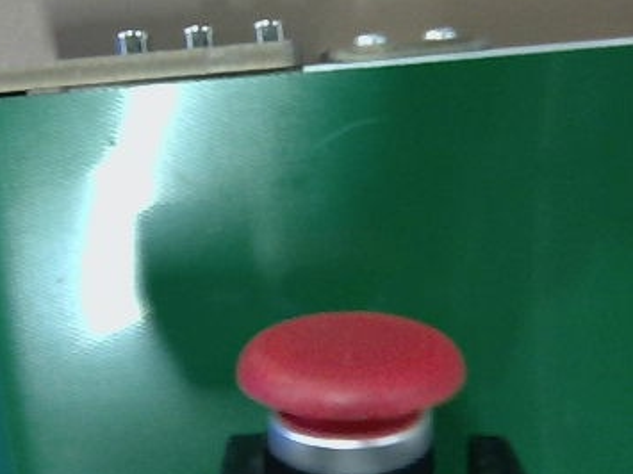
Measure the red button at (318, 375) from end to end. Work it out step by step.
Physical span ≈ 4.1 cm
Opposite edges: (238, 375), (464, 375)
Span in pixels = 464 − 238 = 226 px
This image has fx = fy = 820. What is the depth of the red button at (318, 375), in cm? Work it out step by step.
Depth = focal length × physical span ÷ span in pixels = 820 × 4.1 ÷ 226 = 14.9 cm
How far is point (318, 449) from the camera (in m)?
0.14
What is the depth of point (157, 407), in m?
0.18
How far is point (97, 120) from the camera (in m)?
0.17
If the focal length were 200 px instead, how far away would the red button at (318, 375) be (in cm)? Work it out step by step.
Depth = focal length × physical span ÷ span in pixels = 200 × 4.1 ÷ 226 = 3.6 cm
